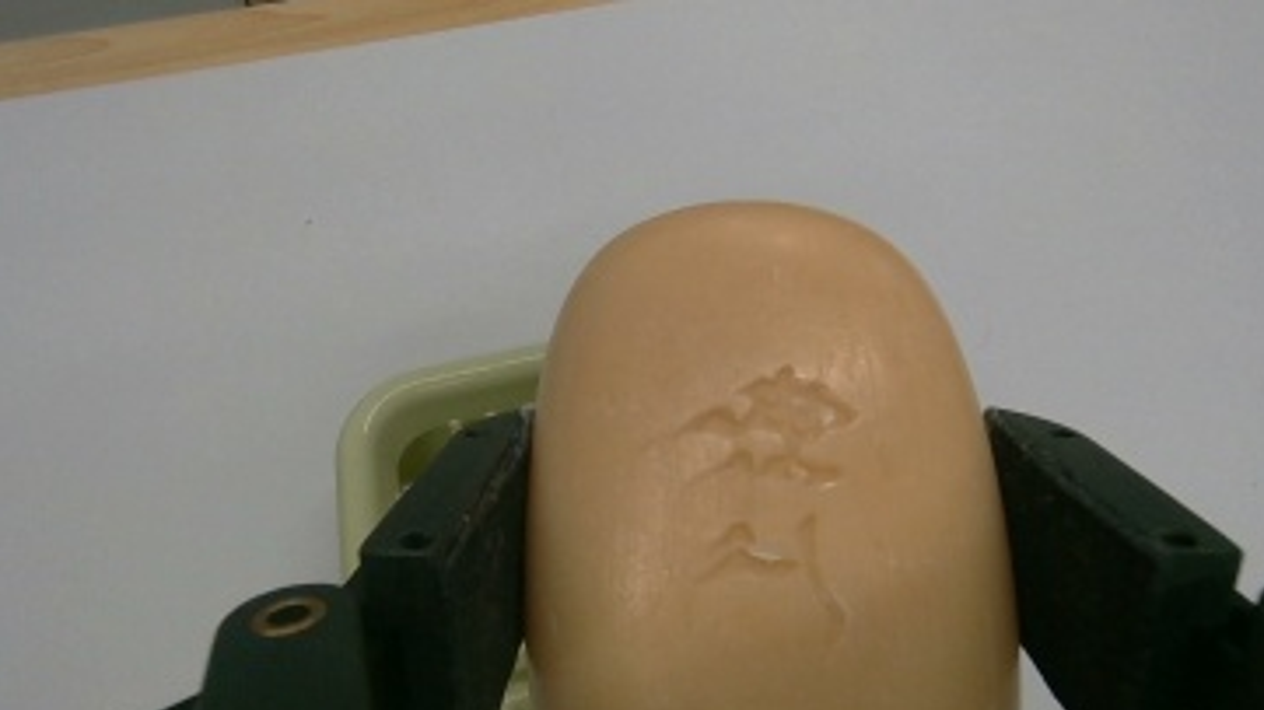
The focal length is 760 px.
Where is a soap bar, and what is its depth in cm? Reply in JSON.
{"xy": [768, 599], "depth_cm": 7.4}
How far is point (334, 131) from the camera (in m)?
0.259
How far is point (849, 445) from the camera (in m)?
0.081
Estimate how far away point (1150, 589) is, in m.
0.067
